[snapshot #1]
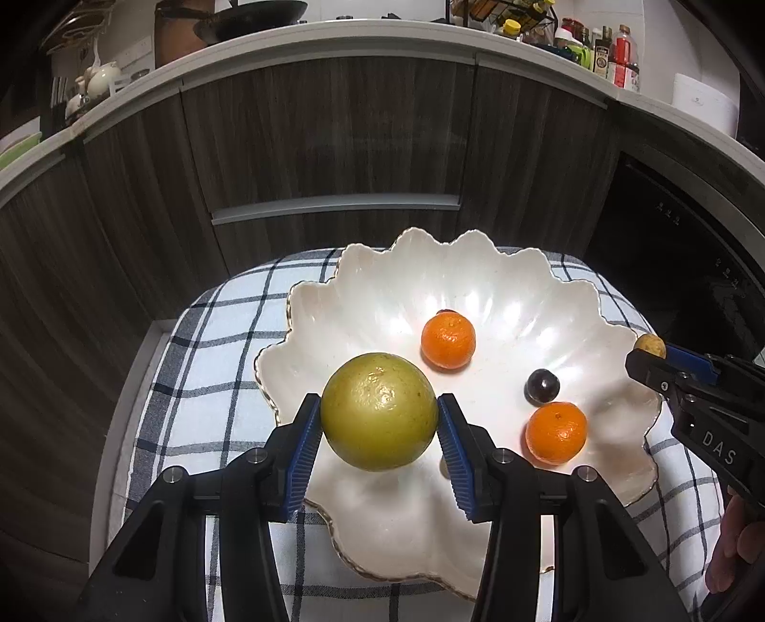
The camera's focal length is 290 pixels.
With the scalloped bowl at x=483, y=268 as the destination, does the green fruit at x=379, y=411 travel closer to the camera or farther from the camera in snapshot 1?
farther
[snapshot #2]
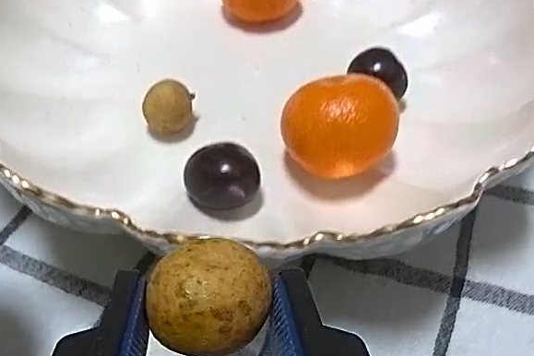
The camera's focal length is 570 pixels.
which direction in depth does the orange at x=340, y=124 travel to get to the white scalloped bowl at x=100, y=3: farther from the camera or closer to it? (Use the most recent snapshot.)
farther
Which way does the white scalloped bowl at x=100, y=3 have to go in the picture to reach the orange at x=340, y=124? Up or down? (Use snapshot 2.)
down
